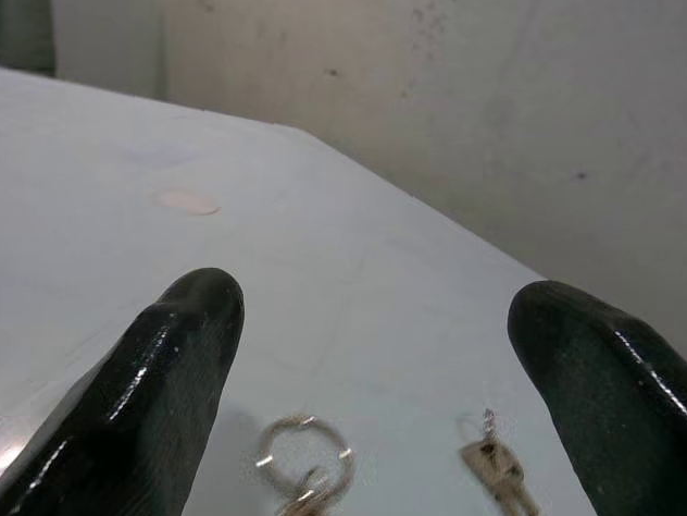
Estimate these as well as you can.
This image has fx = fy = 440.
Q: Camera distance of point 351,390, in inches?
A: 9.5 inches
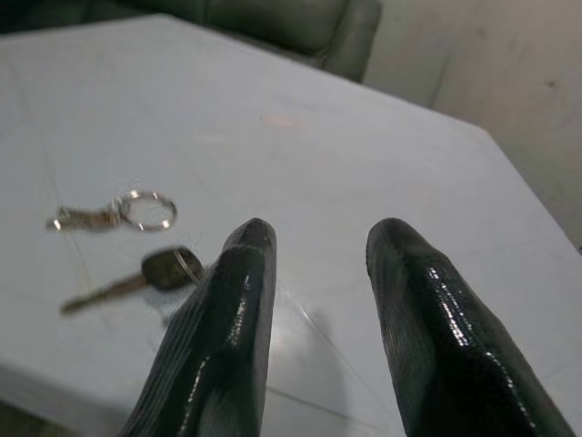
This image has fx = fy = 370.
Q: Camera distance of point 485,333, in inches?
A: 2.4 inches
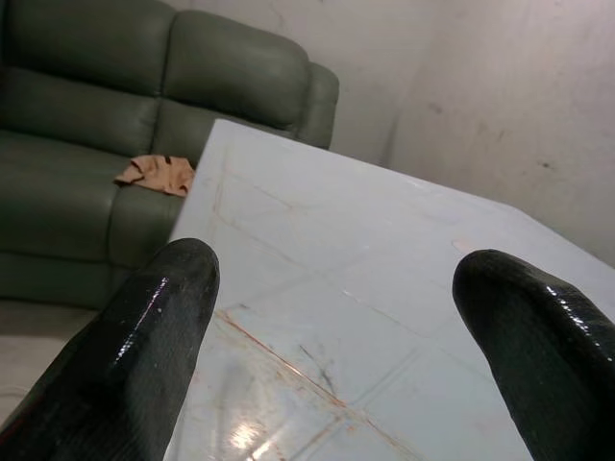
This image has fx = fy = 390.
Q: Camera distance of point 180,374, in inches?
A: 3.1 inches
